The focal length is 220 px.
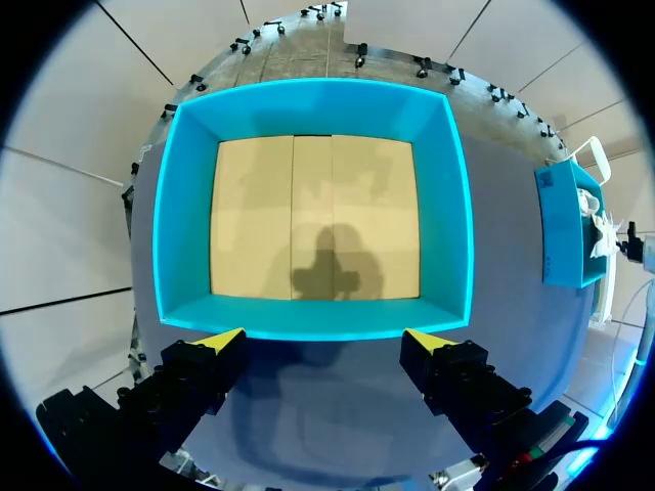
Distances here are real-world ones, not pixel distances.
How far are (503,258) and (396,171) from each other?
0.971 ft

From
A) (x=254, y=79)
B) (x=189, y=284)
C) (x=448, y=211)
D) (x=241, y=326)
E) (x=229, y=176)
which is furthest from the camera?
(x=254, y=79)

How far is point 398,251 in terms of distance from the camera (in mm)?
341

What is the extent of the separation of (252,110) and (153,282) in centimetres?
37.8

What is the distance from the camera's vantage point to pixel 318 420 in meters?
0.342

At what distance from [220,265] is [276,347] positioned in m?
0.171

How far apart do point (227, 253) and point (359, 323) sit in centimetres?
24.3

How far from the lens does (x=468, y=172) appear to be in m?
0.344

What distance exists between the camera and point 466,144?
1.129 feet

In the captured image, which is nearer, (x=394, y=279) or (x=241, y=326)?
(x=241, y=326)

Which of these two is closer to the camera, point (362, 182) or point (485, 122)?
point (362, 182)

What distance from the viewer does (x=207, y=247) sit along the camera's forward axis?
33.2 cm

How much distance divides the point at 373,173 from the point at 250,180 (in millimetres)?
207

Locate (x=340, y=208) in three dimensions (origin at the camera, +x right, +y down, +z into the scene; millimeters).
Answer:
(23, -68, 340)

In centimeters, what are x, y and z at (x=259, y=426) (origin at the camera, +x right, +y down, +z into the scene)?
(-14.5, 38.5, 34.1)

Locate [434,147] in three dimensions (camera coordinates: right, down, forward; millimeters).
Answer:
(159, -150, 262)

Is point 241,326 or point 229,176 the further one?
point 229,176

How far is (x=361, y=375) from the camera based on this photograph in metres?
0.343

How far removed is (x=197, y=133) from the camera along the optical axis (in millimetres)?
258

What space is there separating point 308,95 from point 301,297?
30.0 centimetres

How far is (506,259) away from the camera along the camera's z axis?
0.345 meters

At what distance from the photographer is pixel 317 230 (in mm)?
340

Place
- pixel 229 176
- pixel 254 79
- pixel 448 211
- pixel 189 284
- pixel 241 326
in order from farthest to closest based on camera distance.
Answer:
pixel 254 79, pixel 229 176, pixel 189 284, pixel 448 211, pixel 241 326
